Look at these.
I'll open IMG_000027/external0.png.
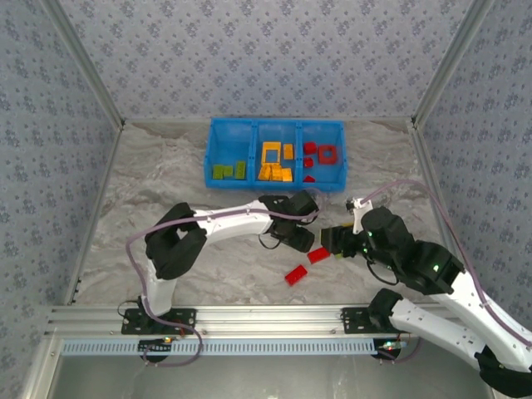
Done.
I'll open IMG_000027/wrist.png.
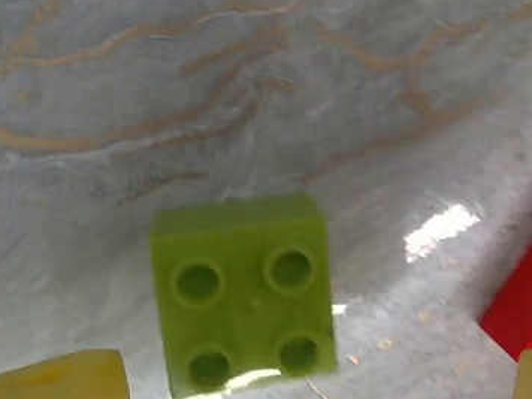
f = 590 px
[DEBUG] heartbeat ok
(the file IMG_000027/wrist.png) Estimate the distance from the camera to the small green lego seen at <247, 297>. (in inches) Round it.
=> 4
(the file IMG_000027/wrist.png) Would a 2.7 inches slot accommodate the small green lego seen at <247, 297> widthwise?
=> yes
